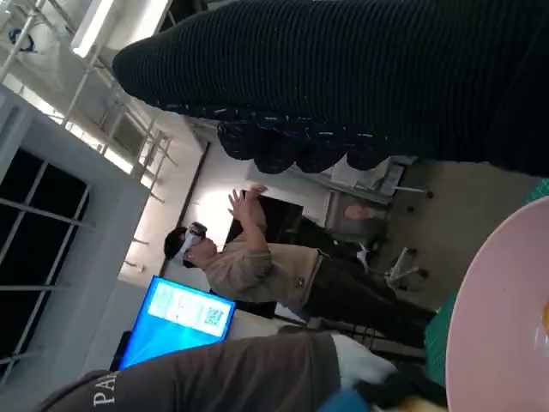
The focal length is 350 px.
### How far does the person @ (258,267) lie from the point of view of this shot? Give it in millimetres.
about 1442 mm

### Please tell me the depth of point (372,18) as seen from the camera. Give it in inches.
about 2.7 in

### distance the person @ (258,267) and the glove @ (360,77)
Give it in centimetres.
about 140.3 cm

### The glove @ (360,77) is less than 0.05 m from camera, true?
nope

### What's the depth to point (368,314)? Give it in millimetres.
about 1494 mm

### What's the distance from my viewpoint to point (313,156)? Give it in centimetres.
about 13.2 cm

